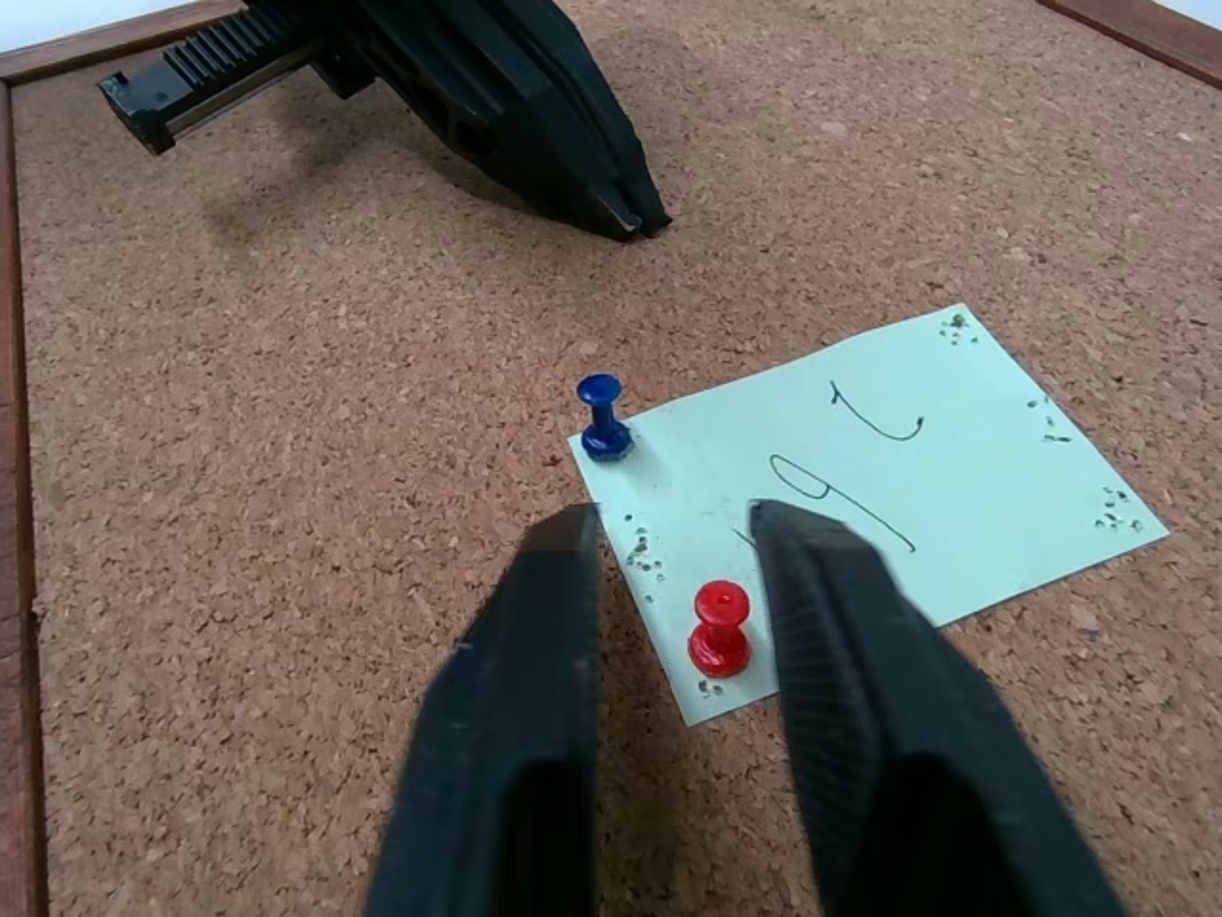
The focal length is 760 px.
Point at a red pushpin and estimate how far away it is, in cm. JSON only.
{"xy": [720, 627], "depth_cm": 9.2}
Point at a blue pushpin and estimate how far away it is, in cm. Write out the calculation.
Location: (602, 419)
Edges: (600, 373), (607, 460)
Span in the image = √((607 − 600)² + (460 − 373)²) = 87 px
True span ≈ 1.4 cm
Depth = focal length × true span / span in the image = 760 × 1.4 / 87 = 12.2 cm
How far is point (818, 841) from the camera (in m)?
0.07
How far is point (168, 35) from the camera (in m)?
0.22
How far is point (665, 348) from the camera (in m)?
0.14
